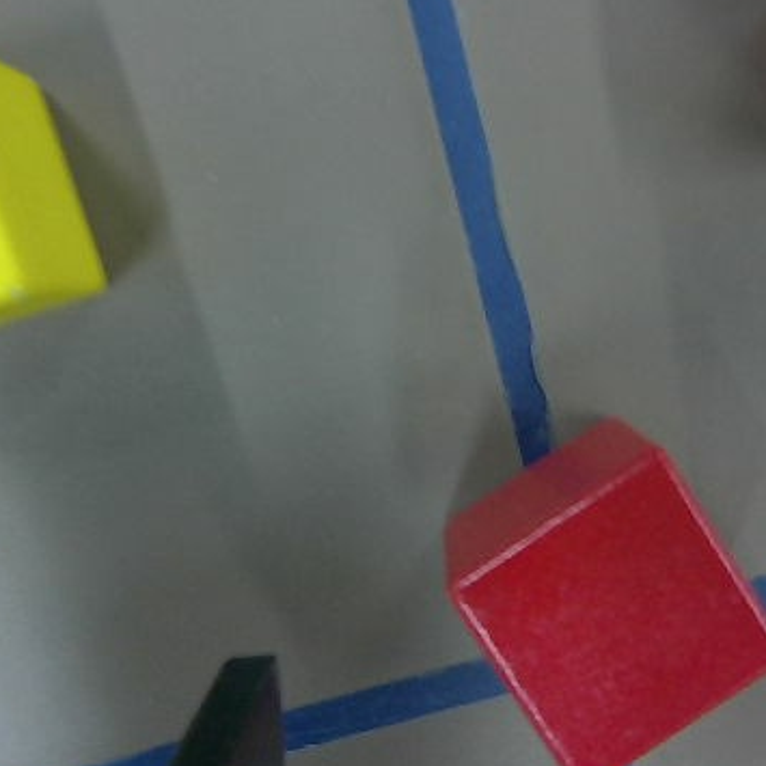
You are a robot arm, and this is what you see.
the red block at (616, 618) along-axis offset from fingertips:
0.05 m
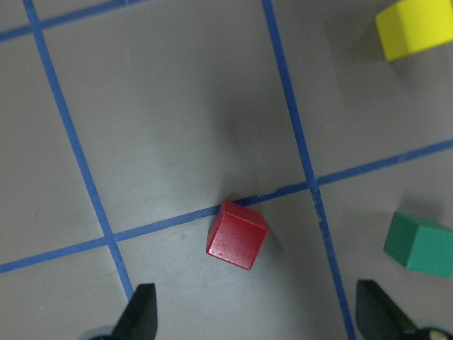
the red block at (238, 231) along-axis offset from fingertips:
0.16 m
